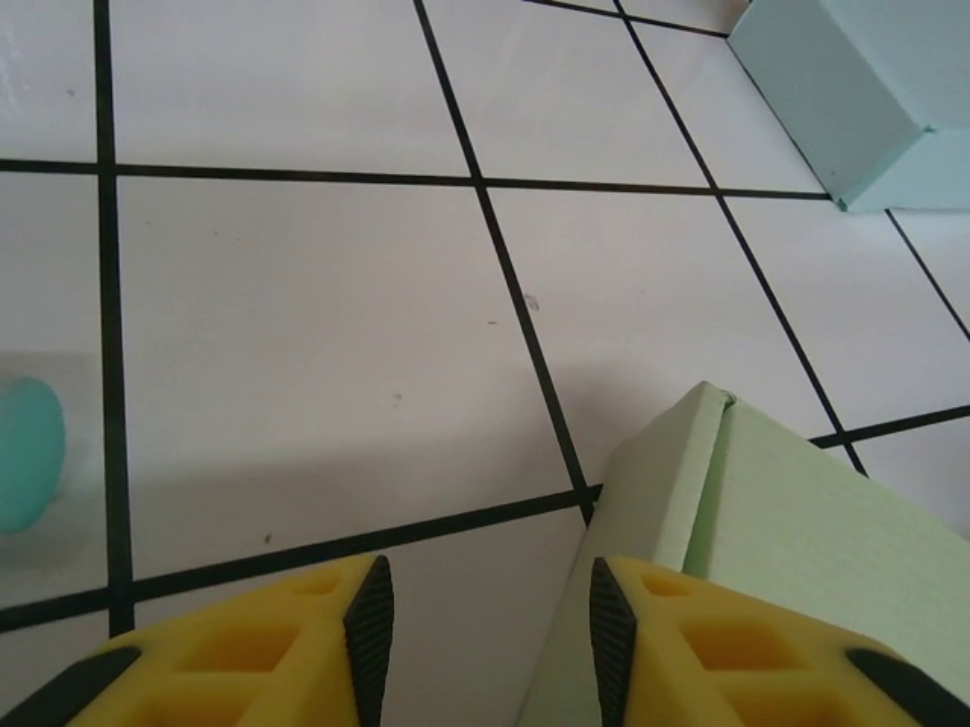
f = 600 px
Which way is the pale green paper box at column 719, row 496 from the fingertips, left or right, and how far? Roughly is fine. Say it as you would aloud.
Forty-four millimetres right
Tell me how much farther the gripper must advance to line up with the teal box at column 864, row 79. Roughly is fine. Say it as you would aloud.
One hundred ninety-one millimetres
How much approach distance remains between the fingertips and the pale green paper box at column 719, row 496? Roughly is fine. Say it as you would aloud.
Twenty-three millimetres
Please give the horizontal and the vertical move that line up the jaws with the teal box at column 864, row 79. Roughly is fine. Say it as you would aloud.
One hundred forty-seven millimetres right, seventy millimetres up
